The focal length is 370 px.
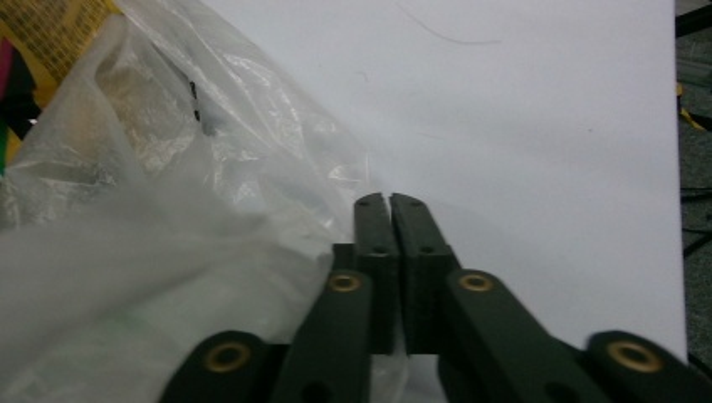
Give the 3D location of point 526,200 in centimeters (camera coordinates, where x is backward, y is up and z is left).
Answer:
(-12.5, 0.0, -5.9)

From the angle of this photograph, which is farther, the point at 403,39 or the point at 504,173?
the point at 403,39

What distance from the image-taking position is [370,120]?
14.1 cm

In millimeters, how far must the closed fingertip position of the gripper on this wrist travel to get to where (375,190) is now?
10

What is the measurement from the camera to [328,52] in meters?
0.159

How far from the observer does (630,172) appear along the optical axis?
0.130 meters

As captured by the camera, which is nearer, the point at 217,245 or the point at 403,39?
the point at 217,245

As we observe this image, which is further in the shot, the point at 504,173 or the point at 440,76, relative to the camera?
the point at 440,76

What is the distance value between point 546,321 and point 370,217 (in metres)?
0.063

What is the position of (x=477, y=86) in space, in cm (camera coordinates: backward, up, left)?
(-14.9, 4.7, -5.0)

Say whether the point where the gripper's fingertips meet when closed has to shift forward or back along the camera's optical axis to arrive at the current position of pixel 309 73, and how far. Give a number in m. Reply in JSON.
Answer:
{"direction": "forward", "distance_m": 0.041}

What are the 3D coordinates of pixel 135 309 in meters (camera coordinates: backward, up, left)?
(-0.096, -0.029, 0.059)

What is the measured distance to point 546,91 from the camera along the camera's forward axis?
0.148 meters

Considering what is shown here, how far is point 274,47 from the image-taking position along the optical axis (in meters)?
0.160

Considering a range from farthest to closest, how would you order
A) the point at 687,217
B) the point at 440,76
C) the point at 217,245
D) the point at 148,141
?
1. the point at 687,217
2. the point at 440,76
3. the point at 148,141
4. the point at 217,245

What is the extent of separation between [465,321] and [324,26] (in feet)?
0.490

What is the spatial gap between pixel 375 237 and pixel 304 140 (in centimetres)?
5.8

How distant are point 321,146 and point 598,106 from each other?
0.367 feet

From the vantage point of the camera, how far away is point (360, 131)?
0.134 metres

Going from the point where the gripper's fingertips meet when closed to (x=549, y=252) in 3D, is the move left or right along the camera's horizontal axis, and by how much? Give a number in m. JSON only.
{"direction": "right", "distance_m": 0.053}

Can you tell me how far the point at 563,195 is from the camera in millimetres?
126

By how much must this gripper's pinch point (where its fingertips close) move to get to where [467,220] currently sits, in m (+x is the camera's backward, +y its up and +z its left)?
(-0.009, 0.000, -0.029)

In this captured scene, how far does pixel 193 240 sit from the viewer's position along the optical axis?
107mm

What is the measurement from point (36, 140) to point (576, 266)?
176mm

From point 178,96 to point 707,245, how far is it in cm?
103.9

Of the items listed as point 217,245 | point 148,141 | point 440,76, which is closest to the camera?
point 217,245

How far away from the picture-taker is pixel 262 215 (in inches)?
4.47
